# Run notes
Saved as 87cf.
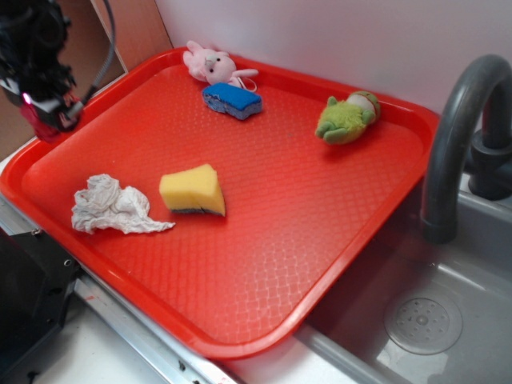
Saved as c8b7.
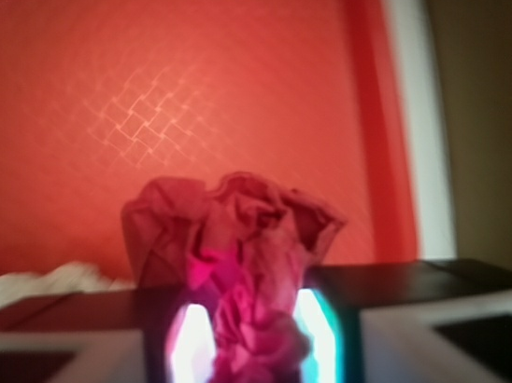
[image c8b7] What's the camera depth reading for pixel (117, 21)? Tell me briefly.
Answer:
About 13.2 cm.
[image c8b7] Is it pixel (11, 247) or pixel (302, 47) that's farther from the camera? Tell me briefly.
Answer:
Pixel (302, 47) is the more distant one.
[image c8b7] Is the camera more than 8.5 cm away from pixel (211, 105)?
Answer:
Yes.
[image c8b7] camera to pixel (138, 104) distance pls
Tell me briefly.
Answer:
About 13.8 cm from the camera.
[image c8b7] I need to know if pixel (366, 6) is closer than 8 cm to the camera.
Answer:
No.
